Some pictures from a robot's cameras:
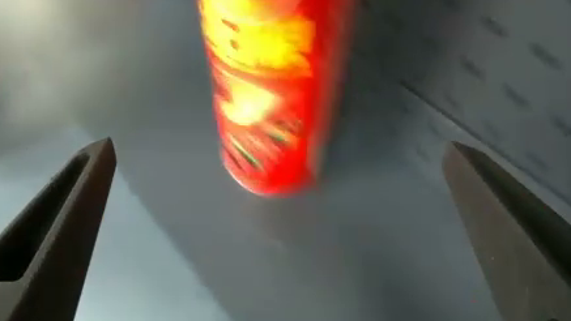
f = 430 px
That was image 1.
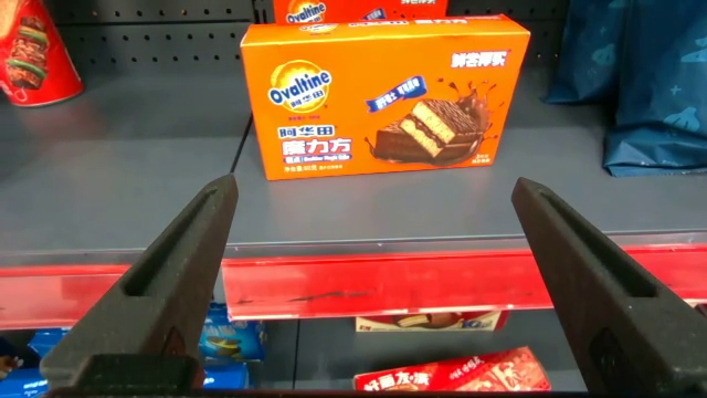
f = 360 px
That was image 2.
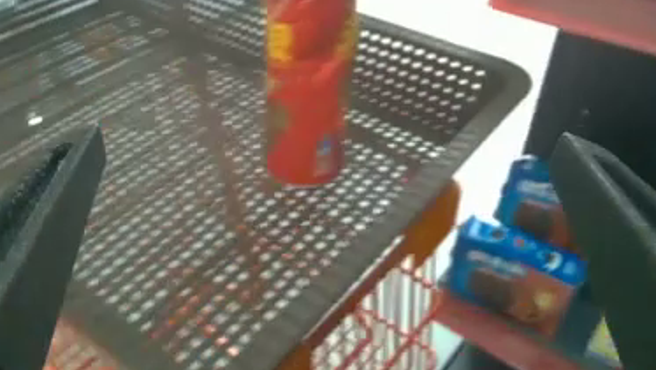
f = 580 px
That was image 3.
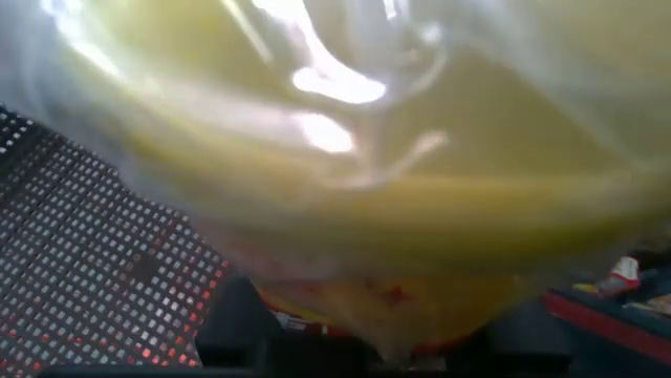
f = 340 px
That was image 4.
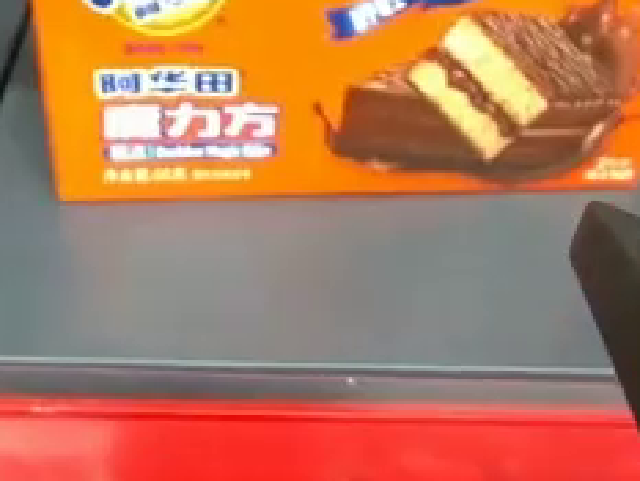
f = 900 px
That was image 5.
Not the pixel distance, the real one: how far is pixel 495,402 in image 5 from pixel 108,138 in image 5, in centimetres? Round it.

13 centimetres

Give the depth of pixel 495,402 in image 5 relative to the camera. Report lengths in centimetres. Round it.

23 centimetres

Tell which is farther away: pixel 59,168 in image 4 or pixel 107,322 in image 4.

Pixel 59,168 in image 4

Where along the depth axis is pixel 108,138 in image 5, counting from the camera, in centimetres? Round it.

25 centimetres

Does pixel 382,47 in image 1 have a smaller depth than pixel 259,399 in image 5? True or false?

False

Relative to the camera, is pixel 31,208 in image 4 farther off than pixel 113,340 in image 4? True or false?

True

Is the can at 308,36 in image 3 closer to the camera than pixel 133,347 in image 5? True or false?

False

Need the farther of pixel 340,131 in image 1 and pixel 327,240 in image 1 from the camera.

Pixel 340,131 in image 1

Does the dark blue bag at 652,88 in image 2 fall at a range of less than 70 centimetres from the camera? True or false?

True

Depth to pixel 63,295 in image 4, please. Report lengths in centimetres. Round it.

33 centimetres

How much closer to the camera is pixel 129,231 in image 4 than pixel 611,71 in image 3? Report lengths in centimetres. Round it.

30 centimetres

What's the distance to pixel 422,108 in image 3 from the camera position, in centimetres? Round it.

49 centimetres

